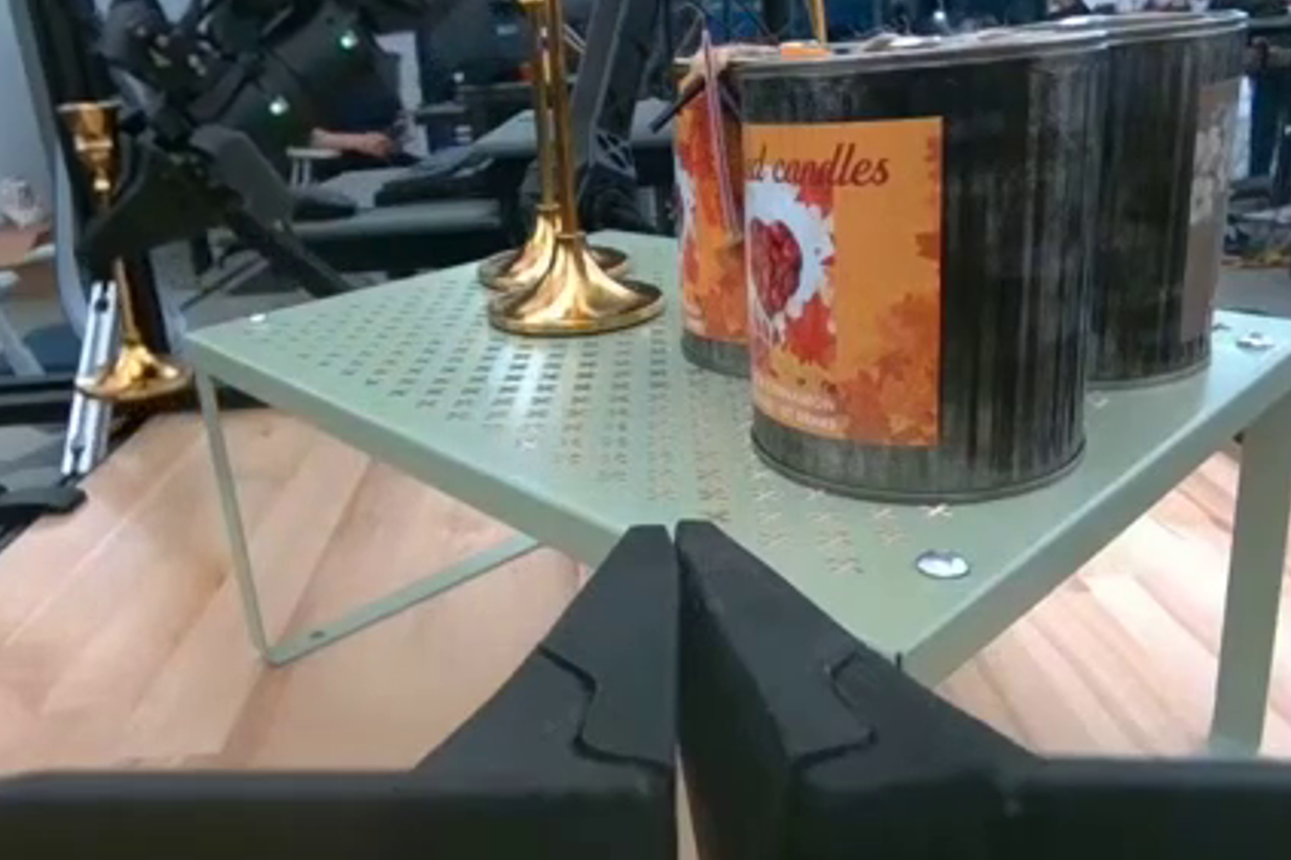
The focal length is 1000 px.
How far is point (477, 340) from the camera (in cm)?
34.8
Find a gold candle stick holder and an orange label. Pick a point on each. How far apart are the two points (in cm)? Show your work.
Gold candle stick holder: at (141, 376), depth ≈ 74.3 cm
Orange label: at (846, 178), depth ≈ 17.0 cm
Difference in the image plane ≈ 37.9 cm
Depth difference = 74.3 - 17.0 = 57.3 cm
Distance = √(difference in the image plane² + depth difference²) = √(37.9² + 57.3²) = 68.7 cm
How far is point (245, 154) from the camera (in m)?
0.521
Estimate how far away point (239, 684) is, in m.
0.429
